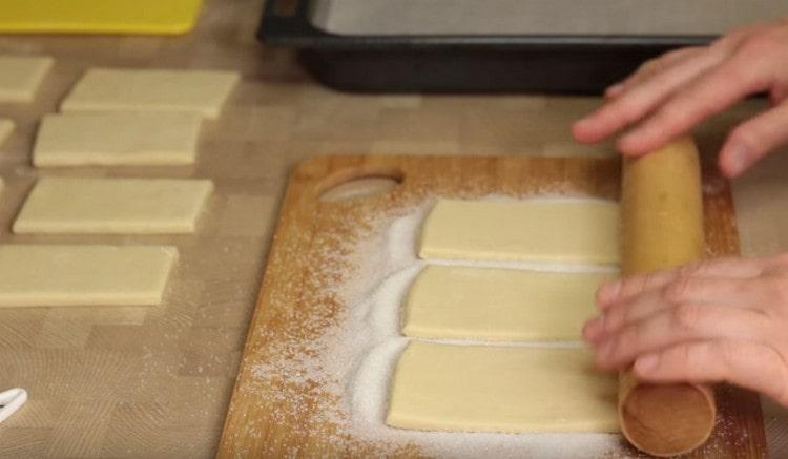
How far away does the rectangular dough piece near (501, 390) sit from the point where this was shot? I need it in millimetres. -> 955
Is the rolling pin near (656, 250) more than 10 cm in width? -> Nope.
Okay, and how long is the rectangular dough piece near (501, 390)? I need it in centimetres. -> 11.9
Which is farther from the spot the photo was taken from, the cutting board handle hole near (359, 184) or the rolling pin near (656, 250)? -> cutting board handle hole
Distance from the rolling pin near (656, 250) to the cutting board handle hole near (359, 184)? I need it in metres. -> 0.248
